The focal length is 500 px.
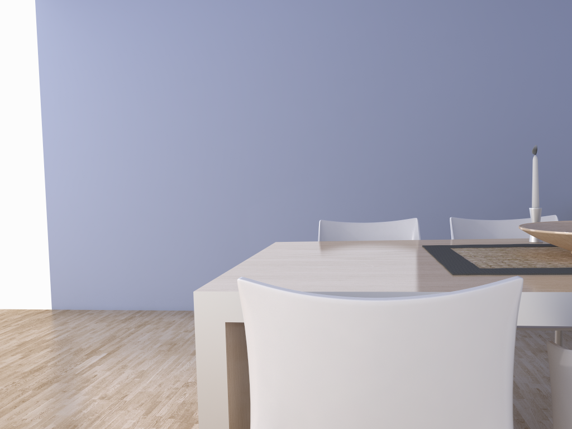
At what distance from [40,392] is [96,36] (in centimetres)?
278

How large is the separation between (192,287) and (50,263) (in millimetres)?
1239

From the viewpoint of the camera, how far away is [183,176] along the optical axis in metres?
3.89

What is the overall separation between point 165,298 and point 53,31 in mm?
2340

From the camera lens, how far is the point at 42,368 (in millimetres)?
2713

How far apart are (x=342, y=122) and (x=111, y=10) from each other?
203cm

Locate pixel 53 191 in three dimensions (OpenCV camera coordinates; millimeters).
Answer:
(-1915, -186, 4077)

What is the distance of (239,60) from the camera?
3774mm

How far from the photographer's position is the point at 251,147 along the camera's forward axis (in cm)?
380

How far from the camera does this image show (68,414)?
2123mm

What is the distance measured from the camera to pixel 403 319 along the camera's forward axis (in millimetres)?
713

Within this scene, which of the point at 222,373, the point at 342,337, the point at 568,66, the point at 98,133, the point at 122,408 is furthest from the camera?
the point at 98,133

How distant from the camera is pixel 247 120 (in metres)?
3.79

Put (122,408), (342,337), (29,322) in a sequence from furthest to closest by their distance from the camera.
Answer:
1. (29,322)
2. (122,408)
3. (342,337)

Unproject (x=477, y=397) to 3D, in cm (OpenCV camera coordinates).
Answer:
(29, 28, 76)

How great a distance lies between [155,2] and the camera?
385 cm

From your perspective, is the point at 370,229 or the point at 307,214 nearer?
the point at 370,229

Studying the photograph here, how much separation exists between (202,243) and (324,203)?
1.01 m

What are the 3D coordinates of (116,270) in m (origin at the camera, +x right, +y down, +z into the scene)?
(-1.38, 0.45, 4.02)

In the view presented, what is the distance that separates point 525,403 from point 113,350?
2.24 metres

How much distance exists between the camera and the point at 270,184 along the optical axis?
379cm

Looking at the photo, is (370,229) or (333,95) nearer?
(370,229)
